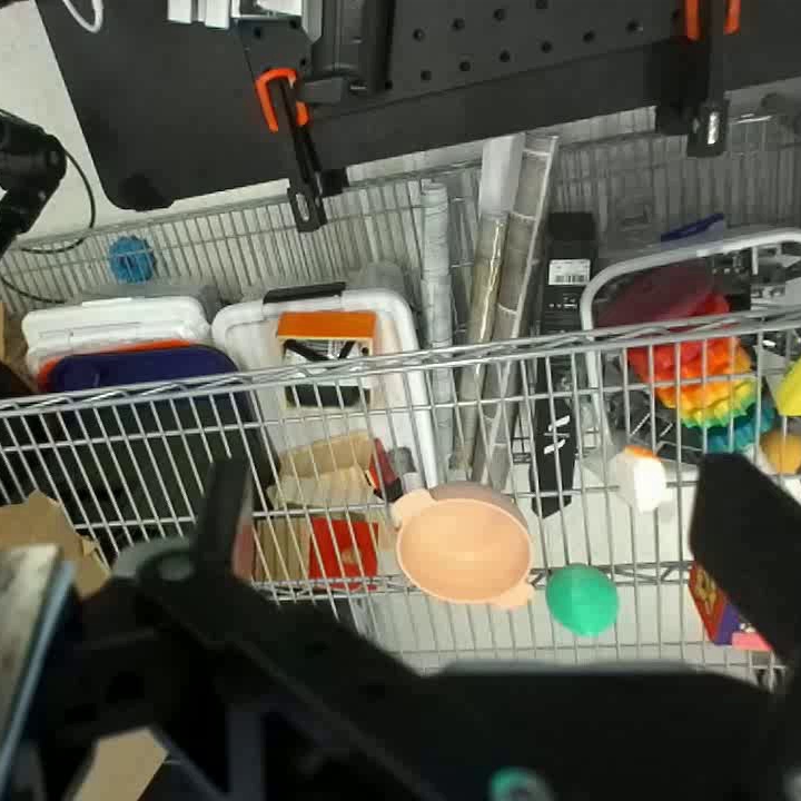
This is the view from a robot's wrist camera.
### Swinging the camera left or right would put the green plush toy closer to the centre of view. Which is it?
right

### From which side should air be blown at the green plush toy to move it away from the photo's middle, left or right?
left

